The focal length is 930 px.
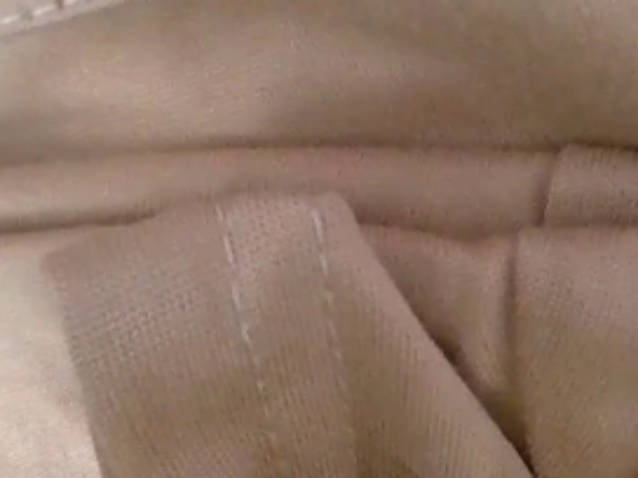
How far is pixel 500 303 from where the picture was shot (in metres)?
0.079

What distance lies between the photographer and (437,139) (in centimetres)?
7.8

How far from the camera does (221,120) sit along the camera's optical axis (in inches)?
3.09

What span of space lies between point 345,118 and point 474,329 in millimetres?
21

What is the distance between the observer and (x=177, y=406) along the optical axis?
77 millimetres

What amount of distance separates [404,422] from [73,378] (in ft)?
0.106

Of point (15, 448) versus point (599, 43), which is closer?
point (599, 43)

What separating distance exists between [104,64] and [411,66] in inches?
1.00

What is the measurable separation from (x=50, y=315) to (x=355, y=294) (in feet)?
0.096

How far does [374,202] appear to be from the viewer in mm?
78

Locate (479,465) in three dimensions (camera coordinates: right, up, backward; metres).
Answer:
(0.014, -0.020, -0.079)

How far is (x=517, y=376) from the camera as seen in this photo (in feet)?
0.265

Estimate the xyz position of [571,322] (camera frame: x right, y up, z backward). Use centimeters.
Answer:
(2.1, -0.7, -7.7)

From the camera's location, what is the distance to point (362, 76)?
0.249 ft

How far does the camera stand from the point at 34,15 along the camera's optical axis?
76mm

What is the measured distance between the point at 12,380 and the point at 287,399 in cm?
3.0

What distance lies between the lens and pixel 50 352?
0.288 ft

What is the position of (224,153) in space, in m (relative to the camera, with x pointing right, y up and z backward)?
(-0.008, 0.007, -0.079)

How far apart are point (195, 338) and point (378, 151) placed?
0.022 metres
